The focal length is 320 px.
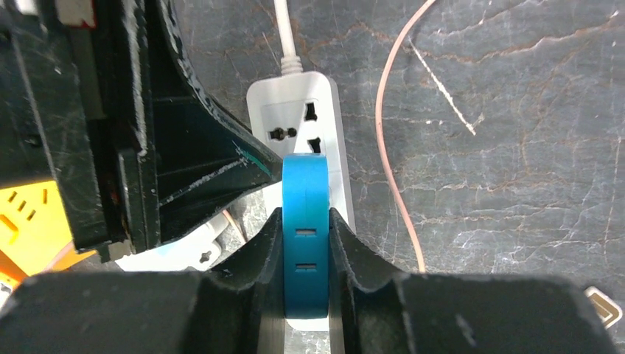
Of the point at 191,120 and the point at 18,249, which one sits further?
the point at 18,249

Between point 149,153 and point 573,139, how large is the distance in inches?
8.48

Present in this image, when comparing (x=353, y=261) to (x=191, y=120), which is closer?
(x=353, y=261)

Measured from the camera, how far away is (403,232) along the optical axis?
0.690 ft

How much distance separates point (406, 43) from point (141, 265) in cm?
22.6

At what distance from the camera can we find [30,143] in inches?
3.53

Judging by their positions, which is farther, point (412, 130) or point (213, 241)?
point (213, 241)

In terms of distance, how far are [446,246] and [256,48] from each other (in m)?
0.177

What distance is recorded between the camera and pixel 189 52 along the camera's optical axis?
0.213 metres

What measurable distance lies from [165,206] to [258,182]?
0.049 m

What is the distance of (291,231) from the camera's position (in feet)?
0.374

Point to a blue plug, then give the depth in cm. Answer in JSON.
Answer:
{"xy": [306, 221], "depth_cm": 11.3}

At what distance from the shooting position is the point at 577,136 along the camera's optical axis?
179 millimetres

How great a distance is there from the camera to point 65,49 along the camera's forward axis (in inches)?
2.97

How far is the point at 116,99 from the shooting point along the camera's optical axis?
9.6 centimetres

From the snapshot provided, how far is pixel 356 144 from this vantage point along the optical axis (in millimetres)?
204

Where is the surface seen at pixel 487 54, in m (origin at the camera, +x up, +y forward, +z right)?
(0.070, 0.179, 0.100)

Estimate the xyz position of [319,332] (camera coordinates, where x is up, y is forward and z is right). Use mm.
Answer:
(-116, 240, 6)
